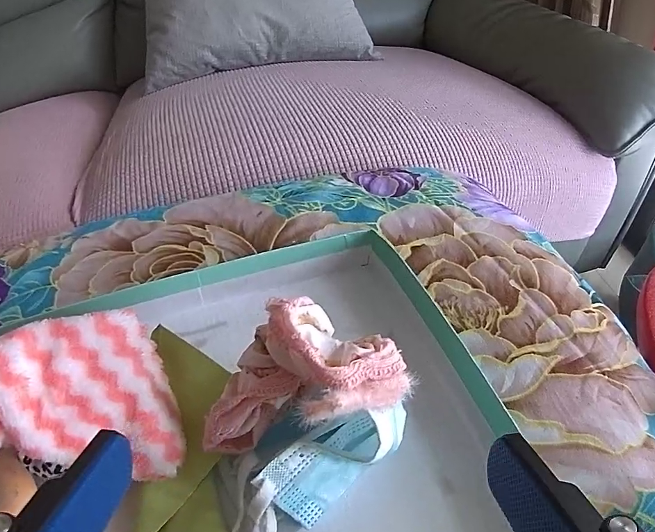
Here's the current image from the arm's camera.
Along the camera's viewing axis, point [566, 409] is 8 in out.
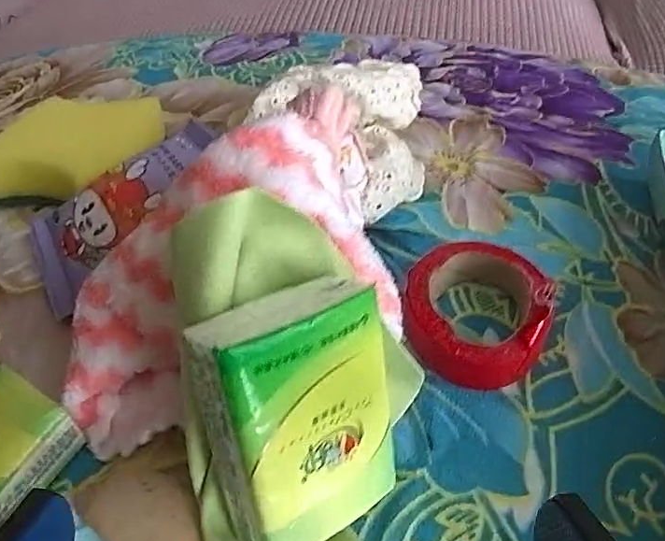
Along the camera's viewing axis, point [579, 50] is 16 in out.
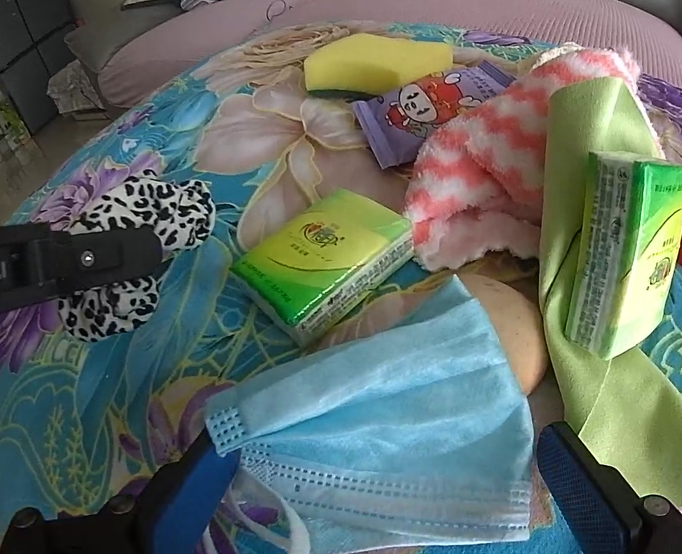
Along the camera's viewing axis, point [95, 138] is 14 in out.
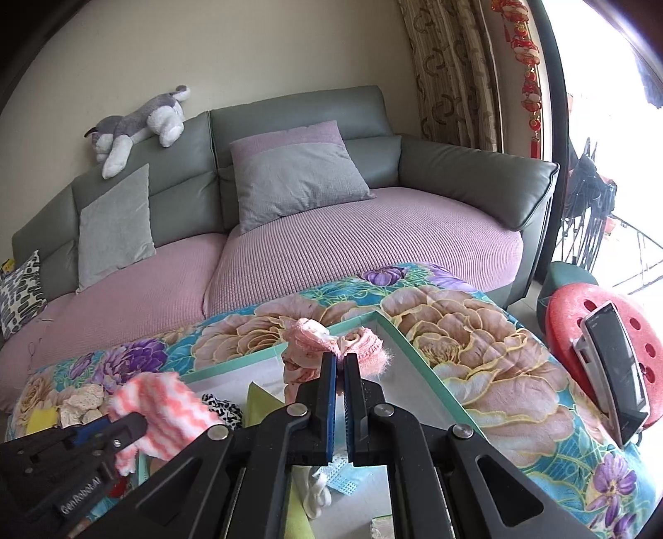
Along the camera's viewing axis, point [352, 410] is 3 in out.
